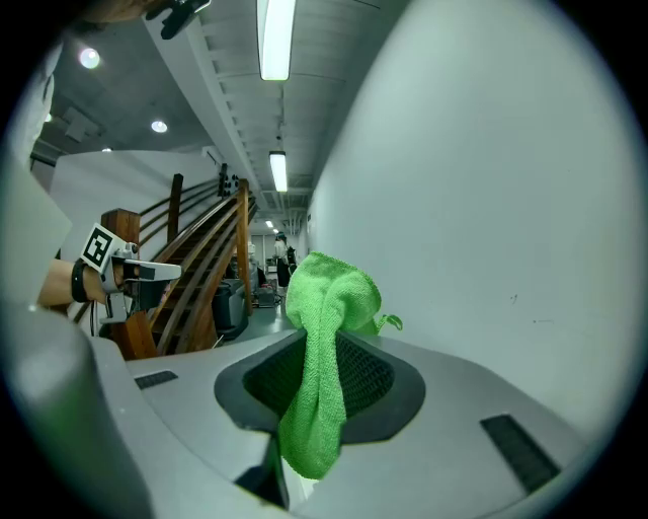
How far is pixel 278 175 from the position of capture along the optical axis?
204.1cm

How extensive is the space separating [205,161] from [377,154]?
168.93 inches

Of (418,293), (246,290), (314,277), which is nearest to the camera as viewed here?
(314,277)

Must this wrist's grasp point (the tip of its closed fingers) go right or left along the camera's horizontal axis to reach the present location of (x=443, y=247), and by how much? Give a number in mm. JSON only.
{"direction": "right", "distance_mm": 361}

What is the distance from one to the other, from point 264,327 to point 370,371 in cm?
236.7

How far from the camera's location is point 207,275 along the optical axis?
4.941 feet

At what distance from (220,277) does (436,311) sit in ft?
7.010

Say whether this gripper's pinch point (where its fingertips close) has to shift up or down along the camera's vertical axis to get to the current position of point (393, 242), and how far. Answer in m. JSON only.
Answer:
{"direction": "up", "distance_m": 0.112}

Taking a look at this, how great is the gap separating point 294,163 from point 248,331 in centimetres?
270.5

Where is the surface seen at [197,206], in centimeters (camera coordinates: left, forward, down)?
(284.0, 277.3, -112.6)

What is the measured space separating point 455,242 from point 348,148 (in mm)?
1045

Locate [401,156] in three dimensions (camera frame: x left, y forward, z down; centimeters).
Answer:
(-31.0, 51.3, -40.1)

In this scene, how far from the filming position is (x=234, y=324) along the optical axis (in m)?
1.729

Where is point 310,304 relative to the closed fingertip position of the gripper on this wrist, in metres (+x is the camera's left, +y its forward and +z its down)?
(0.004, 0.011, -0.015)

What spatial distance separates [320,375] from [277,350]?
0.047m

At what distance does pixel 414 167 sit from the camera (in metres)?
0.459

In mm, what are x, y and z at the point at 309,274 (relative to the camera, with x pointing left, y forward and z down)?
(14, 137, 16)

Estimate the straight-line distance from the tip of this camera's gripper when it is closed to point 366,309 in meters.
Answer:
0.045

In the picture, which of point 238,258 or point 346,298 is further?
point 238,258

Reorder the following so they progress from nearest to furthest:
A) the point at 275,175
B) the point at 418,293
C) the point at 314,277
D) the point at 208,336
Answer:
1. the point at 314,277
2. the point at 418,293
3. the point at 208,336
4. the point at 275,175

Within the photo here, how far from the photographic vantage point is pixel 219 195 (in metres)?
3.587

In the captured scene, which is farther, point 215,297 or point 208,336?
point 215,297

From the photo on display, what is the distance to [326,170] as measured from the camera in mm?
1715

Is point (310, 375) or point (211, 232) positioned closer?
point (310, 375)

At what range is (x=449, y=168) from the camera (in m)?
0.328

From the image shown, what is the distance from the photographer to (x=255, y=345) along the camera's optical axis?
0.077m

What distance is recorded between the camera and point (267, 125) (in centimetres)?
140.2
